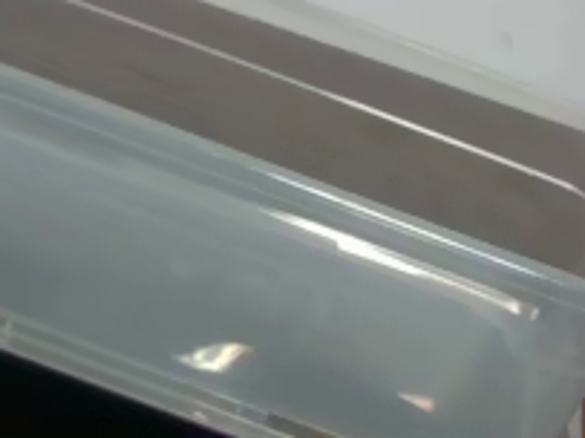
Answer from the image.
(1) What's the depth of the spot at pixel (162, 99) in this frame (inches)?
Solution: 16.5 inches
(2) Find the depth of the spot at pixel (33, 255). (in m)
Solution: 0.333 metres
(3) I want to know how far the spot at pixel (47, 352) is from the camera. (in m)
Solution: 0.334 metres
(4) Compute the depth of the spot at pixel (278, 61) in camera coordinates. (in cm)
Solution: 40.0 centimetres
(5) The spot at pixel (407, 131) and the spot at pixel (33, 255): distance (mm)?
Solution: 161 millimetres
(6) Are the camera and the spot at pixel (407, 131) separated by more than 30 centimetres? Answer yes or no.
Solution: Yes
